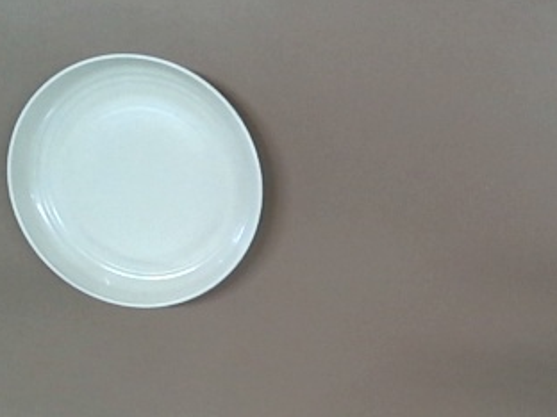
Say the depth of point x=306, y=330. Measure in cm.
58.2 cm
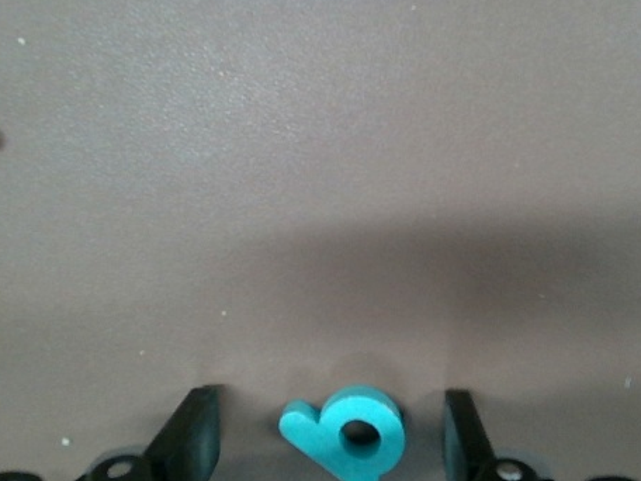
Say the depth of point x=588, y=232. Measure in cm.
14.0 cm
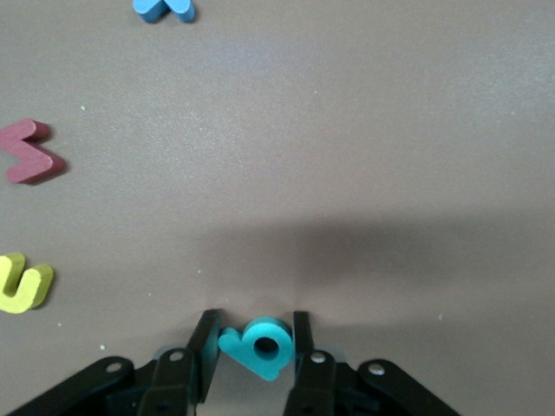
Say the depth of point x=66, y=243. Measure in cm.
15.7 cm
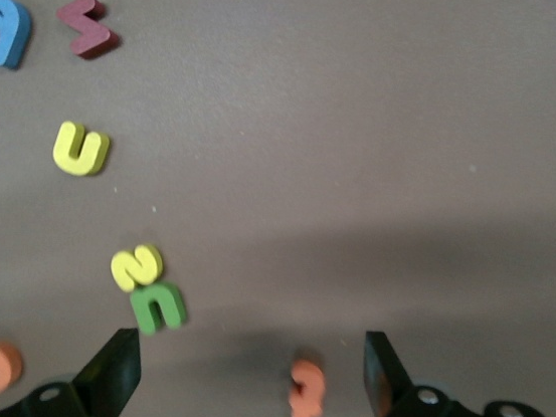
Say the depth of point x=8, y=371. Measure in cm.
21.7 cm
